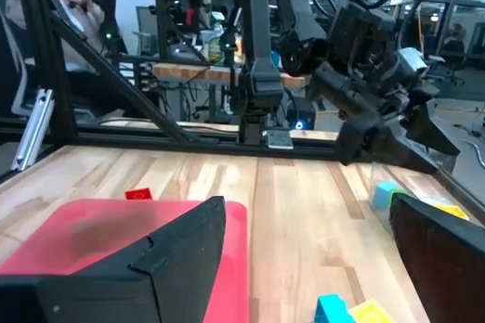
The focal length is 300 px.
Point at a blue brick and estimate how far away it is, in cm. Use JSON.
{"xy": [327, 310], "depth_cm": 25.9}
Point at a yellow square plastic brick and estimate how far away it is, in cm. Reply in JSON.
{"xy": [376, 316], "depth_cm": 26.9}
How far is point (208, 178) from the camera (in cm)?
51.3
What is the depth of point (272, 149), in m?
0.610
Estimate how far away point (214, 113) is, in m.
2.607
